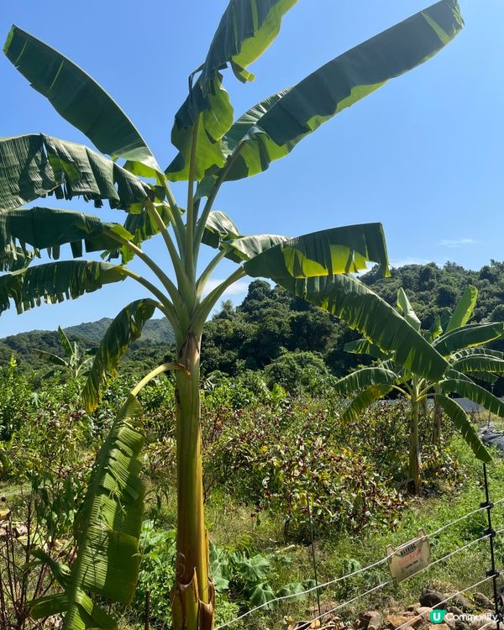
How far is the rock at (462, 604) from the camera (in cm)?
407.8
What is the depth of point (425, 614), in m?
3.88
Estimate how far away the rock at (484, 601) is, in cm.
418.6
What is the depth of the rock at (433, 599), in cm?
410.2
